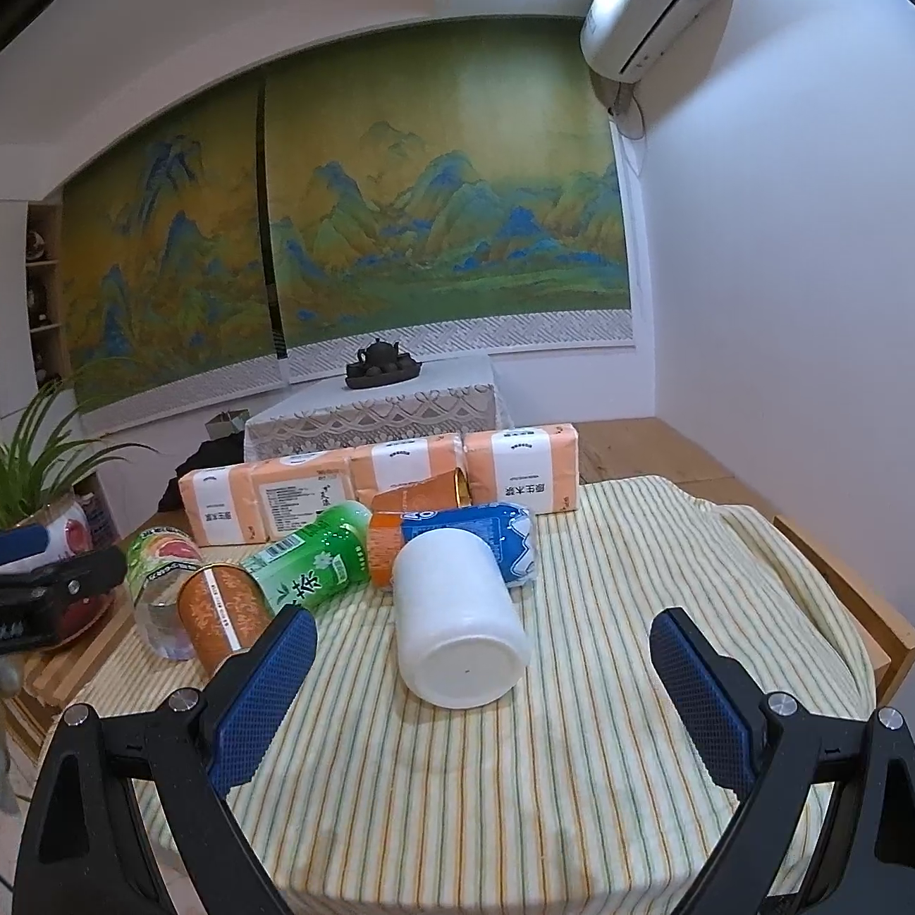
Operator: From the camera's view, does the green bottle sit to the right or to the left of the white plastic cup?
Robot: Left
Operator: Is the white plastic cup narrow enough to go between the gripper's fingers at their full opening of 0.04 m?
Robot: No
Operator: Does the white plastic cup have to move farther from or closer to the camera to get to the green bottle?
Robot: Farther
